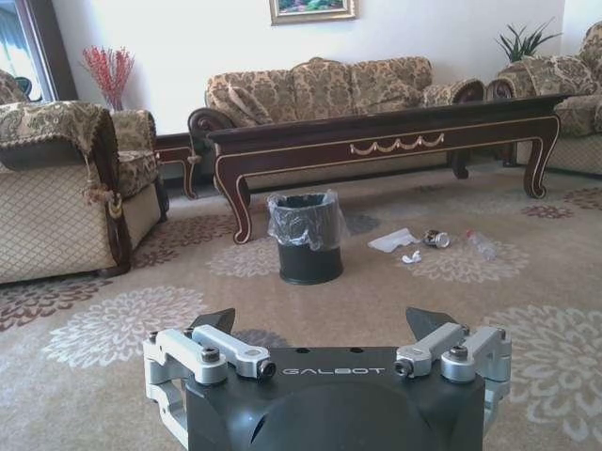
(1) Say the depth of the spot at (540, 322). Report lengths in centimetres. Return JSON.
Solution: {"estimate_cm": 89.3}
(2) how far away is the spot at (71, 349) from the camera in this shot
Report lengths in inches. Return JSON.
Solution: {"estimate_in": 39.3}
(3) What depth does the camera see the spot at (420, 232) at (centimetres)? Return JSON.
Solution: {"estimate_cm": 160.8}
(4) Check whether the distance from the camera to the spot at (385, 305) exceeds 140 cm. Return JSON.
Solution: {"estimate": false}
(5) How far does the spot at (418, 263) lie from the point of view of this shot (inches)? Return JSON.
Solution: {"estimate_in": 51.4}
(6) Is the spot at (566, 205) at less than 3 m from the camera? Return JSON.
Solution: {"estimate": true}
